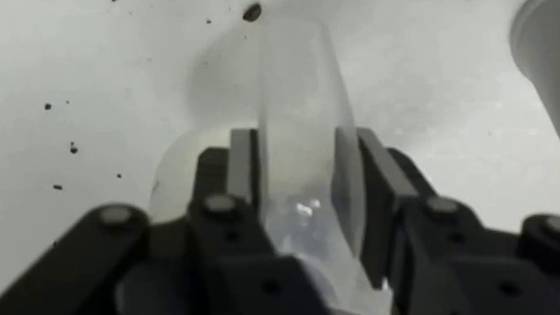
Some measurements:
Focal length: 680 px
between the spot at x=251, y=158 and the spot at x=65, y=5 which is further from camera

The spot at x=65, y=5

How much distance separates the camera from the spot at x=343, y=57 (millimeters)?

About 268mm

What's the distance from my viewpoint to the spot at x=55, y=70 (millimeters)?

About 283mm

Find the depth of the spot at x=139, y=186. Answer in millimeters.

About 318mm

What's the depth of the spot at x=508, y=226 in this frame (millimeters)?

About 306mm

